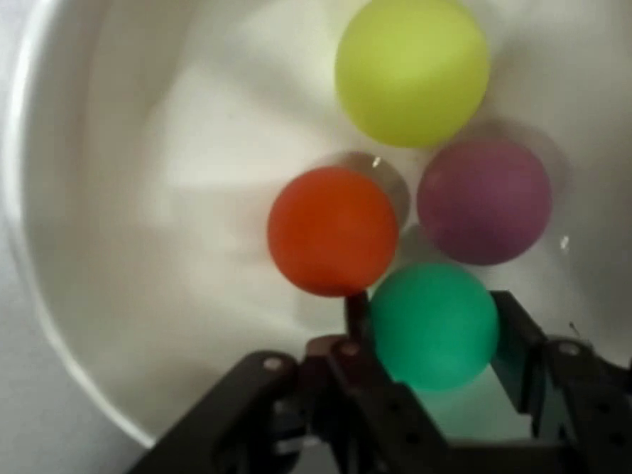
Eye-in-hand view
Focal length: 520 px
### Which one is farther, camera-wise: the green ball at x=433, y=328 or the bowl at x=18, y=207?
I think the green ball.

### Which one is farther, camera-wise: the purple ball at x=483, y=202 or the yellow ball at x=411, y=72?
I think the purple ball.

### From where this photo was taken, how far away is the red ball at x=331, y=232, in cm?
The depth is 13.7 cm.

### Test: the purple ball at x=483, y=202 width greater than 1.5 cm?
yes

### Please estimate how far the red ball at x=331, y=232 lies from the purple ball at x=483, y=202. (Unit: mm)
Close to 42 mm.

